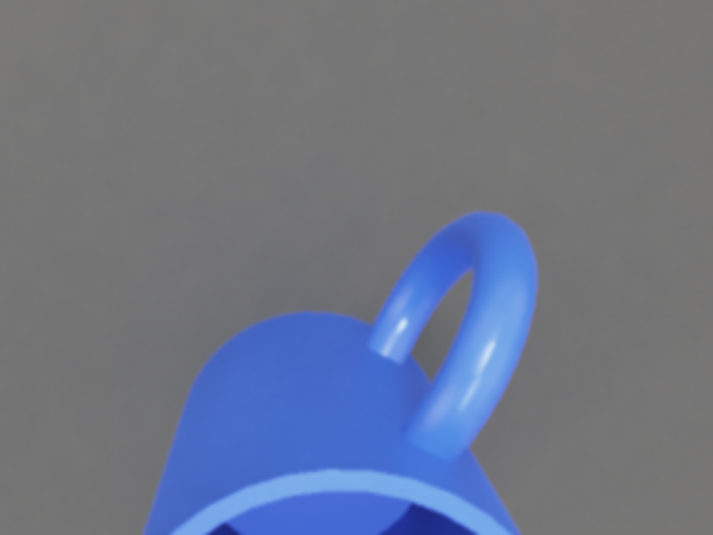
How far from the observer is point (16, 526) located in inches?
9.16

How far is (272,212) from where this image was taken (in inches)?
8.93

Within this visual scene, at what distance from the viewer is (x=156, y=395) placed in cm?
23.1

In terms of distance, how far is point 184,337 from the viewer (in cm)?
22.9

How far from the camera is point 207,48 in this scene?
220mm

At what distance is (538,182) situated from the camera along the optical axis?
0.23 metres
